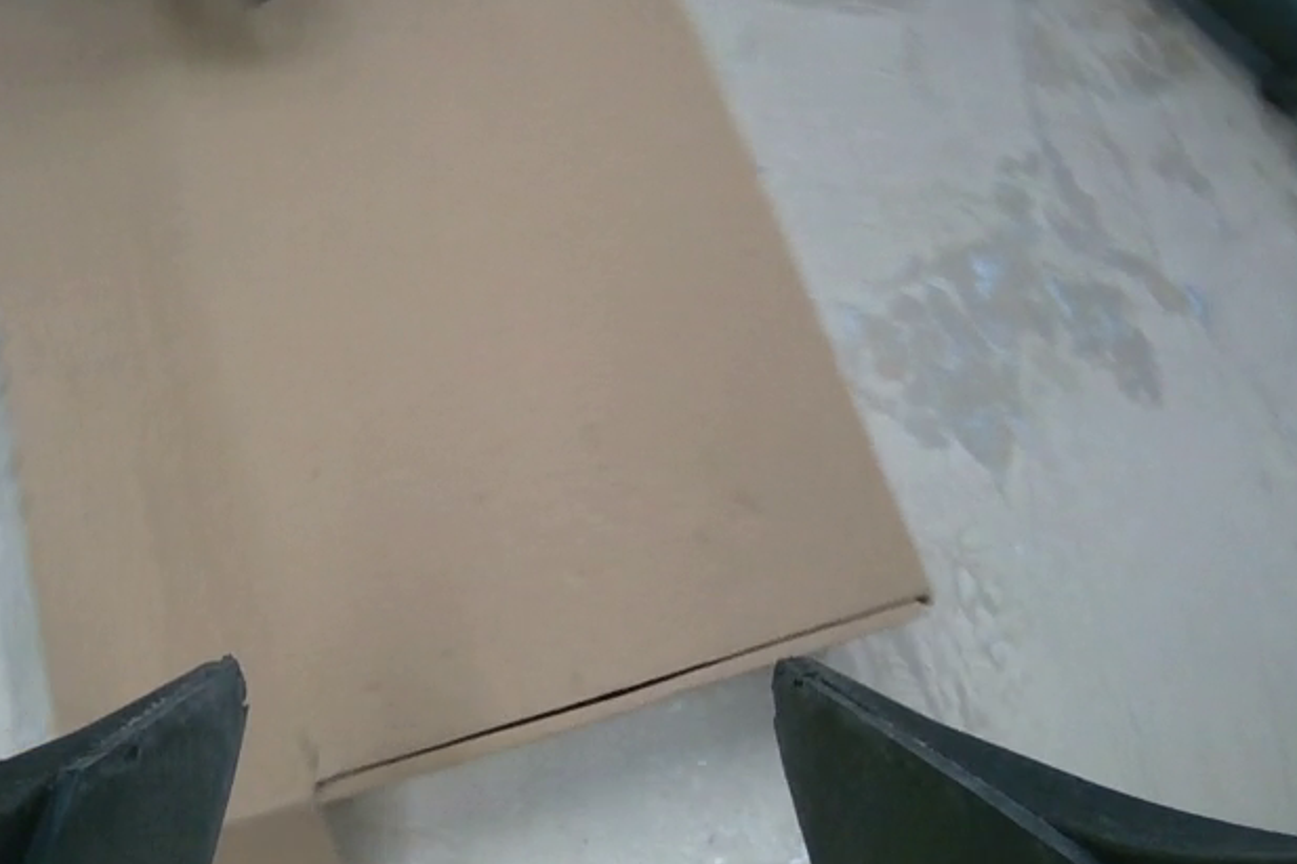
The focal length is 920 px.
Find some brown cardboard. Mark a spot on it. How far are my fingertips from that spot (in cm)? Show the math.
Where the fingertips would meet: at (510, 653), depth: about 14.8 cm
Brown cardboard: at (446, 446), depth: about 25.4 cm
Ahead = object depth - fingertip depth = 25.4 - 14.8 = 10.6 cm
Right of the fingertips: about -1.9 cm
Down from the fingertips: about -3.9 cm
Total distance = sqrt(ahead^2 + right^2 + down^2) = sqrt(10.6^2 + (-1.9)^2 + (-3.9)^2) = 11.5 cm
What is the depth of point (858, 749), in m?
0.112
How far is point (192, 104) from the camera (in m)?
0.276
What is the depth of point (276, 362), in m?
0.254
